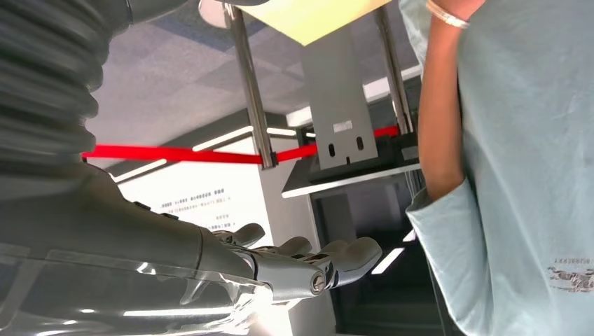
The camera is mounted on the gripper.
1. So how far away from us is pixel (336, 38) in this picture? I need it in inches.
43.8 in.
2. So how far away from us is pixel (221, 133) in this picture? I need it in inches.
129.3 in.
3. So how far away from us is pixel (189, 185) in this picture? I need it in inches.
130.8 in.
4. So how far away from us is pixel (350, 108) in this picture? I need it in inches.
41.9 in.
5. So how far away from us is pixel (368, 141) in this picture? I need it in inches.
40.3 in.
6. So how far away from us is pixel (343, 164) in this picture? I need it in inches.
40.9 in.
